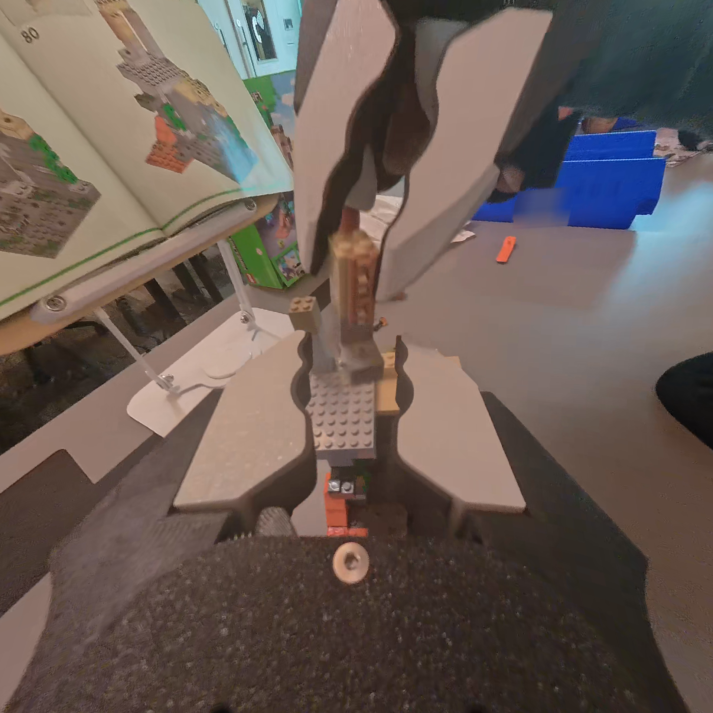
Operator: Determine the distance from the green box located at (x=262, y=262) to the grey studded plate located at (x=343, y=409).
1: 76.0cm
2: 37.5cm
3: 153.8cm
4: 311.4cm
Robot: 2
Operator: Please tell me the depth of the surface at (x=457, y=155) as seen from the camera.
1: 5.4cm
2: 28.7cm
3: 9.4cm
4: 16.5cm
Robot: 3
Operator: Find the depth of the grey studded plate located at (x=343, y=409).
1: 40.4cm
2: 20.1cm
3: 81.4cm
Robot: 2
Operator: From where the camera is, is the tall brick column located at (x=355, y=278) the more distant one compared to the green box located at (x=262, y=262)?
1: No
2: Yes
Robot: 1
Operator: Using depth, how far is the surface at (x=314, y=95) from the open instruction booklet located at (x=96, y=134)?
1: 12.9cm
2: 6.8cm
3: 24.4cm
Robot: 3
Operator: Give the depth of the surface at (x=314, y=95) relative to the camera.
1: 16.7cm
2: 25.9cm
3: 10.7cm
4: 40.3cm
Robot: 3
